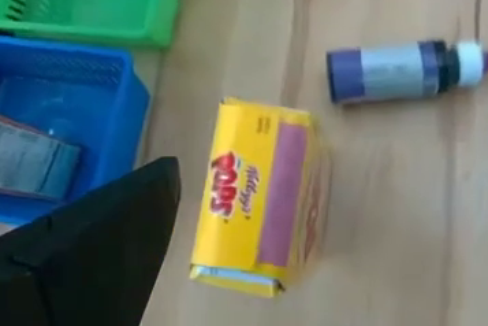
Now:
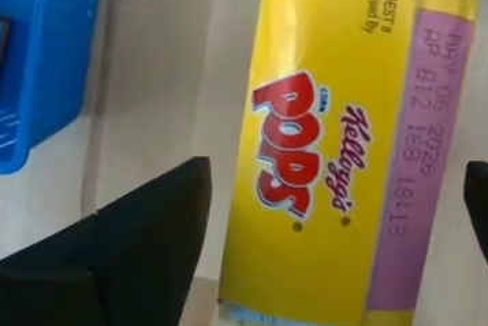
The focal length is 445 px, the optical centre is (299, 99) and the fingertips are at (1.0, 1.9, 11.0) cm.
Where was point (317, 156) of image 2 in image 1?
[236, 188]
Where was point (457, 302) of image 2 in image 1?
out of view
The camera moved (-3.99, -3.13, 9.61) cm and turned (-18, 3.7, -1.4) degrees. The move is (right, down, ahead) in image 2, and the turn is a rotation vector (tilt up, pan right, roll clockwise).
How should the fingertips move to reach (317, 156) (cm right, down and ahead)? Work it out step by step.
Same point in image 1: (236, 188)
Lens distortion: small
With the camera's turn undone = (236, 188) rotated by (18, -3.7, 1.4) degrees = (207, 45)
Disparity in y = 45 - 156 = -111 px
Pixels from centre = 45 - 99 = -54 px
Depth = (focal length · move down - pixels from centre · move ahead) / disparity = (445 · (-3.13) - (-54) · 9.61) / (-111) = (-1392.85 - (-518.94)) / (-111) = -873.91 / (-111) = 7.9 cm
Right of the camera = (x - centre x) · depth / focal length = (317 - 299) · 7.9 / 445 = 0.3 cm
Down from the camera = (y - centre y) · depth / focal length = (156 - 99) · 7.9 / 445 = 1.0 cm
Offset = (right, down, depth) - fingertips = (0.3, 1.0, 7.9) - (1.0, 1.9, 11.0) = (-0.7, -0.9, -3.1) cm
Between the fingers? no
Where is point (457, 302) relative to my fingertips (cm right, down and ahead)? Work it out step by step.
Same point in image 1: out of view, so can't triangulate
Depth ≈ 20.4 cm
Right of the camera = (x - centre x) · depth / focal length = (457 - 299) · 20.4 / 445 = 7.2 cm
Down from the camera = (y - centre y) · depth / focal length = (302 - 99) · 20.4 / 445 = 9.3 cm
Offset = (right, down, depth) - fingertips = (7.2, 9.3, 20.4) - (1.0, 1.9, 11.0) = (6.2, 7.4, 9.4) cm
Between the fingers? no
